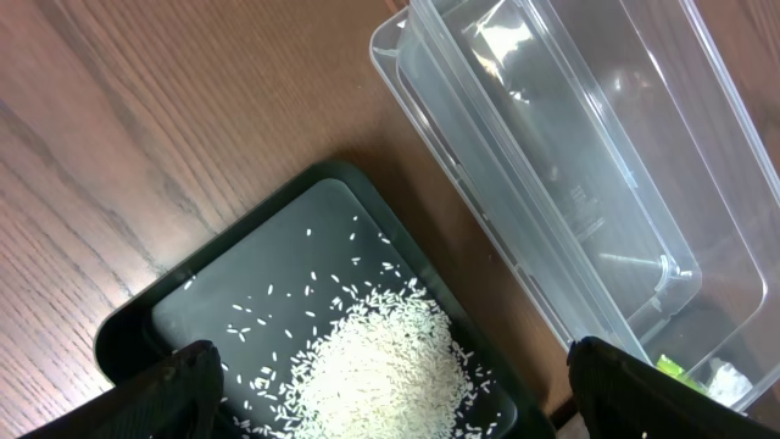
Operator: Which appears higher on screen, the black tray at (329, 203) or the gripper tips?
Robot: the black tray at (329, 203)
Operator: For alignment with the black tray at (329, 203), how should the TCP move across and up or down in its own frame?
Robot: left 4 cm / down 4 cm
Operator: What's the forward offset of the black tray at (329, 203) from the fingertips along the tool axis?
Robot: 18 cm
